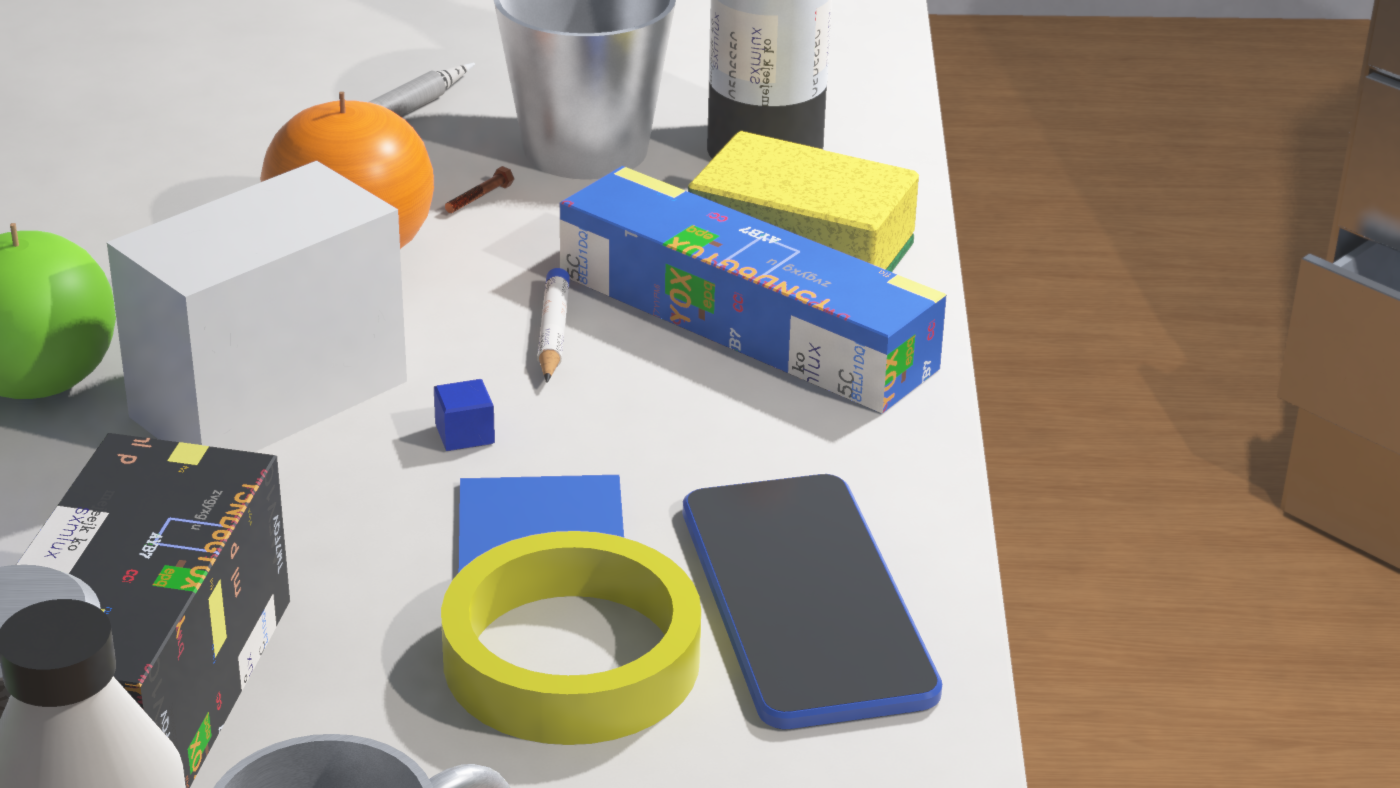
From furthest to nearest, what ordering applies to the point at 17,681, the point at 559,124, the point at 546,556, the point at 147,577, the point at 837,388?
the point at 559,124 > the point at 837,388 > the point at 546,556 > the point at 147,577 > the point at 17,681

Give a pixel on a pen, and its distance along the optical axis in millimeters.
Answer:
(553,321), 1121 millimeters

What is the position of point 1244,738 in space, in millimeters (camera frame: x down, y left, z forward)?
(287, -453, 2077)

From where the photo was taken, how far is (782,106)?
1.238 metres

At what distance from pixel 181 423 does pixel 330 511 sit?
0.076 metres

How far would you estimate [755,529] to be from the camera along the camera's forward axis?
3.276 feet

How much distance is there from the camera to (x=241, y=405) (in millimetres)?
1034

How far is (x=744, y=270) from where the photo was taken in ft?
3.621

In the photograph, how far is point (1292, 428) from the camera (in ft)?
8.074

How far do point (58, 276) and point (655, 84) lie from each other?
33.2 cm

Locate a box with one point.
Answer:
[754,287]

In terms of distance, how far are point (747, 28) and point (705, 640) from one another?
380 mm

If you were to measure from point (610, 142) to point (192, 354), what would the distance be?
0.307m

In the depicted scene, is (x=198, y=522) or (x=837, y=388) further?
(x=837, y=388)

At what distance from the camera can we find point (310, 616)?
0.960 meters

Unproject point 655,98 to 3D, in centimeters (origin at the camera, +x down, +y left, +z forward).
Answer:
(-14.8, 2.2, 125.1)

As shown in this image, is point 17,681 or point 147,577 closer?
point 17,681

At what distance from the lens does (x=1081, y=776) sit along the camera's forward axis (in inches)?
80.10

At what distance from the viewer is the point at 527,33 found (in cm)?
120.4
